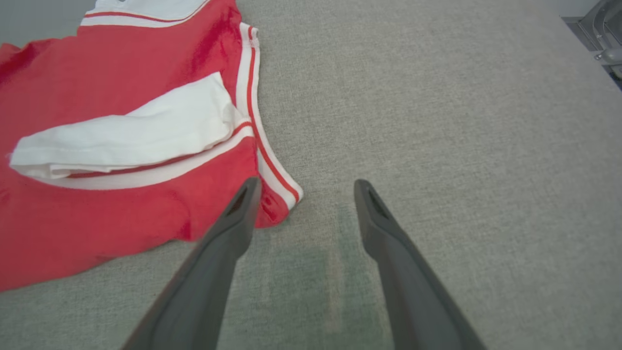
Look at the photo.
### How far does the camera sit from the point at (299,251)?
approx. 5.5 inches

### Please tell me whether the point at (316,162) or the point at (305,18) is farther from the camera.
the point at (305,18)

### Compute the depth of the point at (96,73) in camera coordinates.
approx. 7.6 inches

